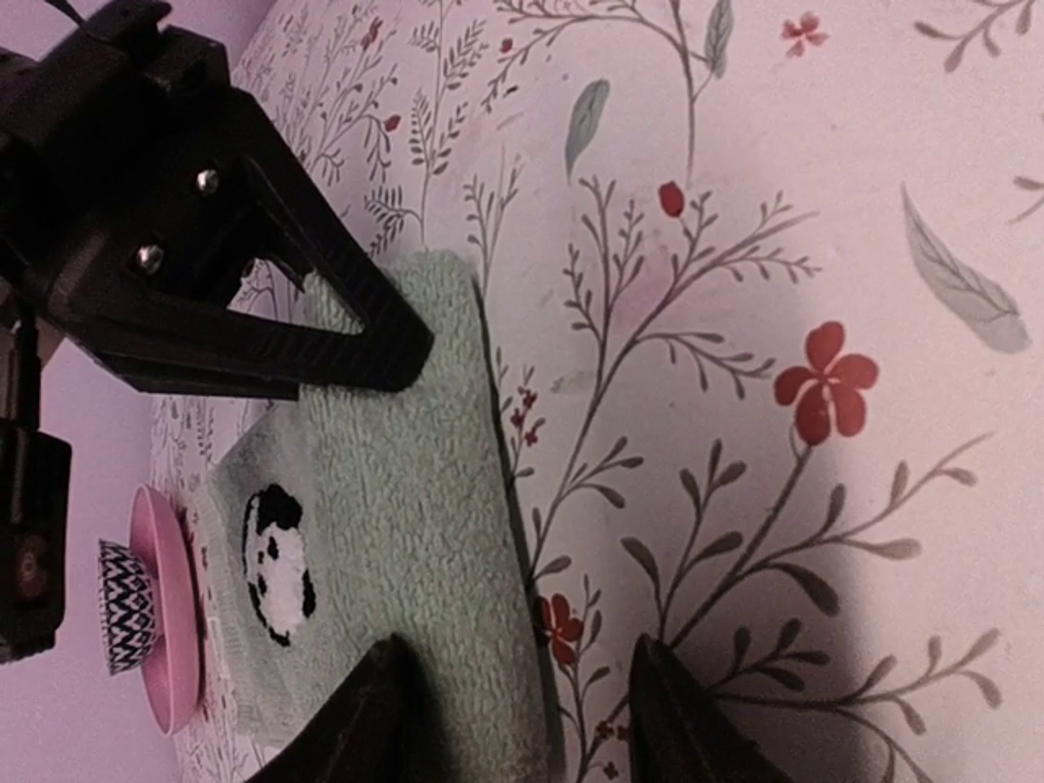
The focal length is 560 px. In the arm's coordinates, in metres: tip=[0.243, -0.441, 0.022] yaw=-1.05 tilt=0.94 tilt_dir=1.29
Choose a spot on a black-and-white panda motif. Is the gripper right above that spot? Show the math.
Black-and-white panda motif: at (278, 575)
Spot straight below the gripper: (579, 644)
Error right in the image ≈ -0.117 m
Error up in the image ≈ -0.002 m
Image right, in the arm's axes = (cos(yaw), sin(yaw)) = (cos(-1.05), sin(-1.05)) = (0.498, -0.867)
Image up, in the arm's axes = (-sin(yaw), cos(yaw)) = (0.867, 0.498)
Move = error right × image right + error up × image up = -0.117 × (0.498, -0.867) + (-0.002) × (0.867, 0.498) = (-0.060, 0.100) m
Goal = tip + move = (0.243, -0.441) + (-0.060, 0.100) = (0.183, -0.341) m
Distance to move = √((-0.060)² + 0.100²) = 0.117 m
Lined up (within 0.02 m)? 0.117 ≥ 0.02, so no
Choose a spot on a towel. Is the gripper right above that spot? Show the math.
Towel: at (382, 493)
Spot straight below the gripper: (579, 644)
Error right in the image ≈ -0.036 m
Error up in the image ≈ 0.031 m
Image right, in the arm's axes = (cos(yaw), sin(yaw)) = (cos(-1.05), sin(-1.05)) = (0.498, -0.867)
Image up, in the arm's axes = (-sin(yaw), cos(yaw)) = (0.867, 0.498)
Move = error right × image right + error up × image up = -0.036 × (0.498, -0.867) + 0.031 × (0.867, 0.498) = (0.009, 0.047) m
Goal = tip + move = (0.243, -0.441) + (0.009, 0.047) = (0.252, -0.394) m
Distance to move = √(0.009² + 0.047²) = 0.048 m
Lined up (within 0.02 m)? 0.048 ≥ 0.02, so no
